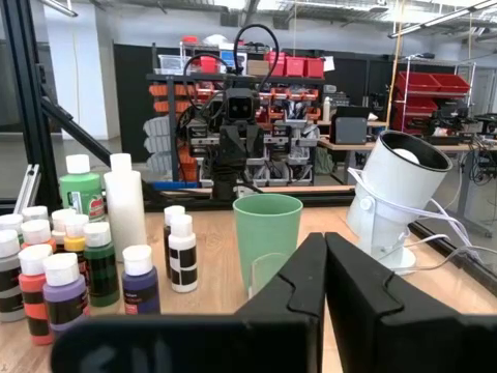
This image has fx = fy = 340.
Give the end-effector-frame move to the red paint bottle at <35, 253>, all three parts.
10.3 inches left, 4.7 inches down and 7.5 inches forward in the hand's frame.
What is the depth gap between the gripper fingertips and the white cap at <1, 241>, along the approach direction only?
Still 8.6 inches.
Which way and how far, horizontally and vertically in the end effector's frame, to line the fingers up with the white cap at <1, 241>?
To line the gripper up with the white cap at <1, 241> in its own frame, it should move 12.5 inches left and 4.8 inches down.
